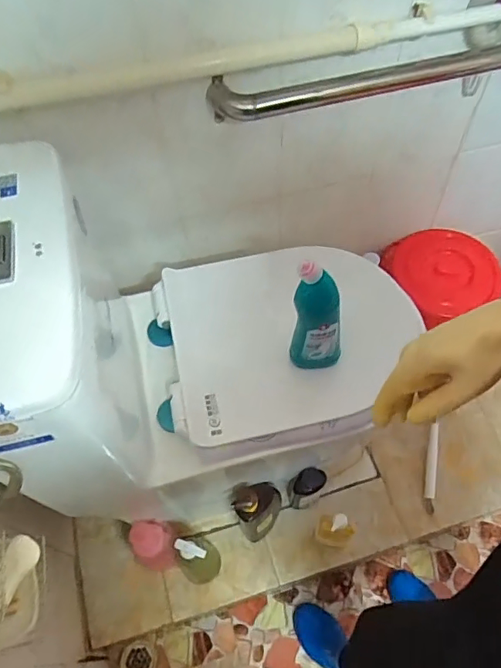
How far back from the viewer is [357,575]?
4.007ft

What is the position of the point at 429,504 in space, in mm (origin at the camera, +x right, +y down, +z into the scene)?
(414, 395, 1167)

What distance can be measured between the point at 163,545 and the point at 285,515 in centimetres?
31.8

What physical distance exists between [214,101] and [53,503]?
0.66 meters

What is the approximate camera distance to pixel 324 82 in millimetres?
852

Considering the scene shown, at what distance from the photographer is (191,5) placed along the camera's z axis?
0.90m

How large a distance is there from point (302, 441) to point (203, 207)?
1.779 feet

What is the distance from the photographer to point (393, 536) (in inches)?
45.48

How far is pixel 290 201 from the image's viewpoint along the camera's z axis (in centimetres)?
115.7

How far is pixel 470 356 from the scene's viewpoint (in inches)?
16.55

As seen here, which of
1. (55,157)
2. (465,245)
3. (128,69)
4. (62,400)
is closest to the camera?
(62,400)

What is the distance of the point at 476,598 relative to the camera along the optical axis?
0.56 m

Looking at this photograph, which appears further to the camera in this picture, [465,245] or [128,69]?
[465,245]

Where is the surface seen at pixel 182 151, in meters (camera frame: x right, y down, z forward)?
(-0.121, -0.326, 0.936)

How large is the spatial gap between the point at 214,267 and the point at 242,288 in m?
0.07

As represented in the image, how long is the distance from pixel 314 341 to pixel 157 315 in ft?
1.07

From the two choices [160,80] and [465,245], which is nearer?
[160,80]

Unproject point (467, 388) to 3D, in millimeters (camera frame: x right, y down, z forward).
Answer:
(184, 46, 432)

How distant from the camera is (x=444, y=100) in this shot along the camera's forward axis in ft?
3.18

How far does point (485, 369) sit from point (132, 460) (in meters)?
0.55

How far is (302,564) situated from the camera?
3.661 feet

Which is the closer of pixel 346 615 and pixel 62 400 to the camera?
pixel 62 400

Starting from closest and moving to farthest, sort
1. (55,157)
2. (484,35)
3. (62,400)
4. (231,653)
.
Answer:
(62,400), (55,157), (484,35), (231,653)
